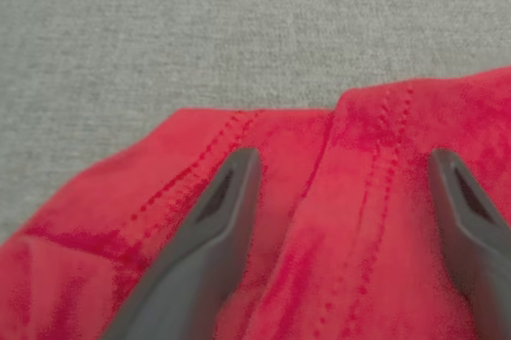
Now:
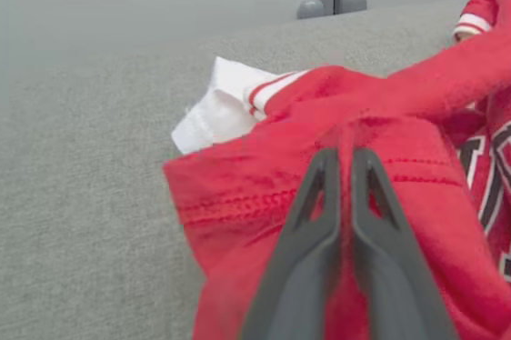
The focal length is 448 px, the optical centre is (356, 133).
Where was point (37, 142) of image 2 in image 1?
[39, 82]
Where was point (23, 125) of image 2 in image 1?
[20, 29]
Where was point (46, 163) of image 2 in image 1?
[48, 147]
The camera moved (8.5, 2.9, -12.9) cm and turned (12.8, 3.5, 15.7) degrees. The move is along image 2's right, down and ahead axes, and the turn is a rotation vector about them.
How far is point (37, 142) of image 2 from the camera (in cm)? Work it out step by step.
Same point in image 1: (39, 82)
Lens distortion: too large to triangulate
Depth by eye ≈ 23.2 cm
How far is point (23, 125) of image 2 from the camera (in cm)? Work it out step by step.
Same point in image 1: (20, 29)
Lens distortion: too large to triangulate
Depth by eye ≈ 24.4 cm
